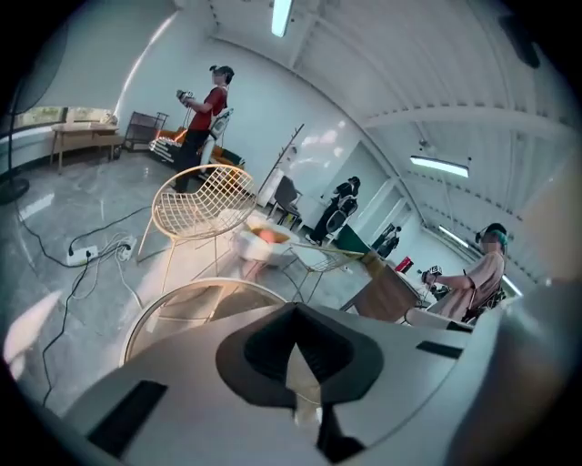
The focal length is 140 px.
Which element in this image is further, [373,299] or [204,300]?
[373,299]

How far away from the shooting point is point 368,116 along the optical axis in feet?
7.048

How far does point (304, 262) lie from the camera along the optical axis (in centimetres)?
87.5

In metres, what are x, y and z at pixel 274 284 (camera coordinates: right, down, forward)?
(-0.184, 0.470, 1.232)

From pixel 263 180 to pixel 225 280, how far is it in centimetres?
274.1

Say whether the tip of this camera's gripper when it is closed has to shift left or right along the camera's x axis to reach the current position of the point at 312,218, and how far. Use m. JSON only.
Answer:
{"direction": "right", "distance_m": 0.399}

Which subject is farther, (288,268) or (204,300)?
(288,268)

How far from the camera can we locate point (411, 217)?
409.1 cm

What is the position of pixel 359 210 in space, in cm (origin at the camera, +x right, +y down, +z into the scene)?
(189.0, -67.6, 371.1)

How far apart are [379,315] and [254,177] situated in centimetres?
309.0

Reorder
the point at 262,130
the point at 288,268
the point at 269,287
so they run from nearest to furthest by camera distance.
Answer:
the point at 269,287
the point at 288,268
the point at 262,130

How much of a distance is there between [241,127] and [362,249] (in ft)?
13.116

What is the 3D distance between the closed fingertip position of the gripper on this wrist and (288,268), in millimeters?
1498

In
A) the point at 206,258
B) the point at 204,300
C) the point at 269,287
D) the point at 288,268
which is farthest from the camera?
the point at 288,268

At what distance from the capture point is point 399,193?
11.815 ft

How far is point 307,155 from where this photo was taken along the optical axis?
270.6cm

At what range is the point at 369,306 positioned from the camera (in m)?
1.153

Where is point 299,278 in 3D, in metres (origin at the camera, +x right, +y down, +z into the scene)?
(0.066, 0.506, 1.538)

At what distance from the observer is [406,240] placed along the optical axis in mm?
4511

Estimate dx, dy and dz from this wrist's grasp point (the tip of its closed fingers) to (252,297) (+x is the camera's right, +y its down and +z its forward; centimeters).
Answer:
(-18.0, 20.8, 41.7)

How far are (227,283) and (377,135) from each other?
391.9cm

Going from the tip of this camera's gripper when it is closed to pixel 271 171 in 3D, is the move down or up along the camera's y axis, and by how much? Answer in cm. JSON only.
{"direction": "up", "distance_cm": 116.1}

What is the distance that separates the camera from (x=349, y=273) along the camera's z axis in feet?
8.524

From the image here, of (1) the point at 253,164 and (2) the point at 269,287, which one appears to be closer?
(2) the point at 269,287

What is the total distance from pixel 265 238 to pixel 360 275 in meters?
2.603

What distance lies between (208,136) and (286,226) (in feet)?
6.201

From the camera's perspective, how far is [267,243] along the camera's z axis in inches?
45.35
